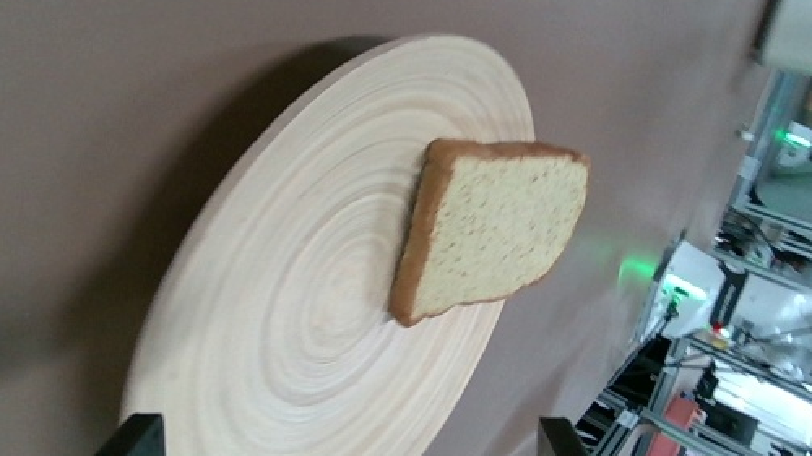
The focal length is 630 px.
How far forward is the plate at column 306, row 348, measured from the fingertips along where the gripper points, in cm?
16.3 cm in the pointing direction.
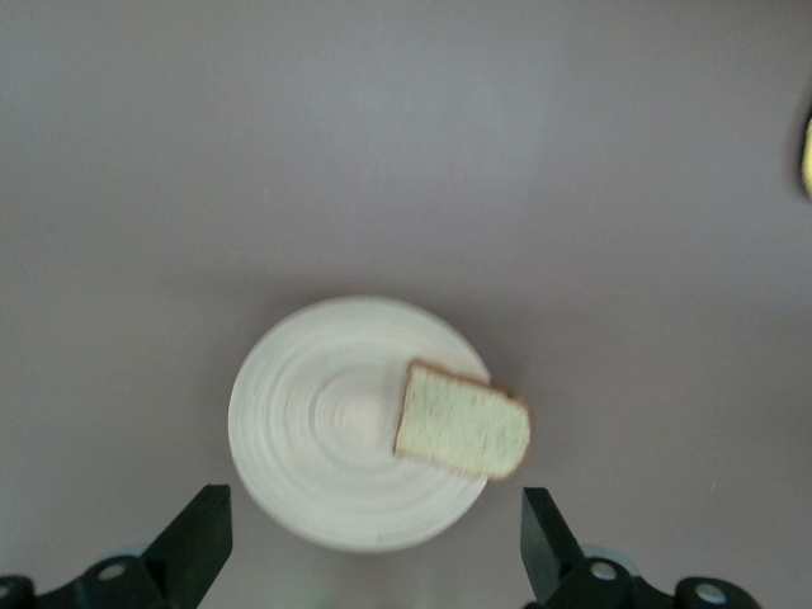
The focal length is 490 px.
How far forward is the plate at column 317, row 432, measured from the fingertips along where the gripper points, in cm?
39.8 cm in the pointing direction.
